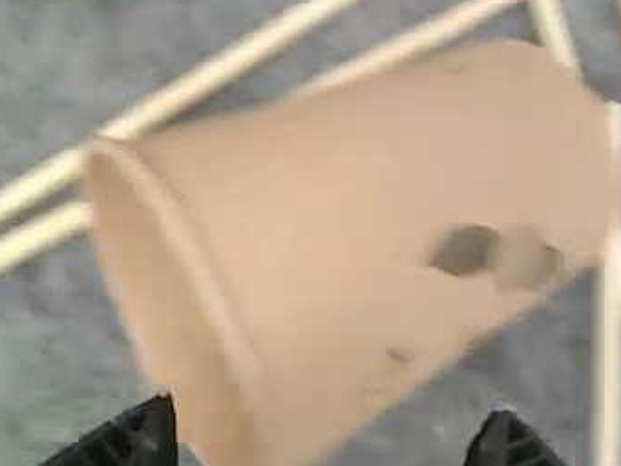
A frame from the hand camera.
(1) Give your best guess for how wide the paper cup at [353, 242] is. (in millimetres)
Answer null if you can't see it.
Solution: The paper cup at [353, 242]: about 57 millimetres.
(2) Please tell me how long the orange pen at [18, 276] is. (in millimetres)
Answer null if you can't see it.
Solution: null
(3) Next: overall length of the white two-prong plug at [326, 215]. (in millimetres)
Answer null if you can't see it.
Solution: null
